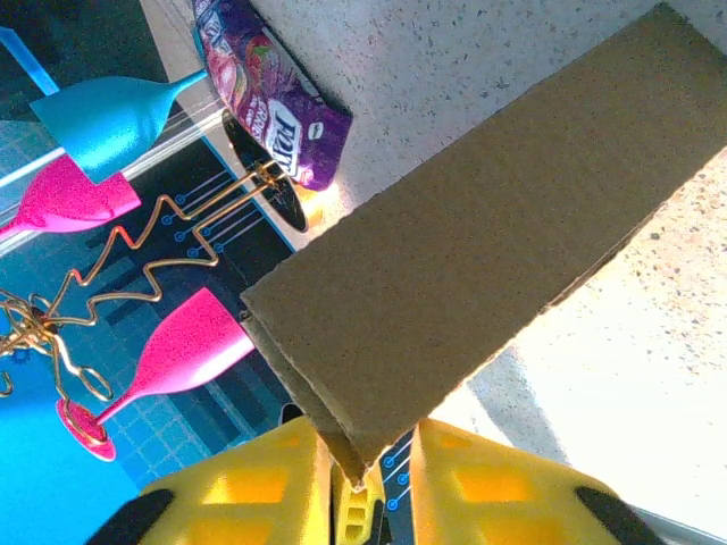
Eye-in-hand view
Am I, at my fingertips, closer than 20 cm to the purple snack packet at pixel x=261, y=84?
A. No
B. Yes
A
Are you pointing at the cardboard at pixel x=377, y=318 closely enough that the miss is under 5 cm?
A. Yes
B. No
A
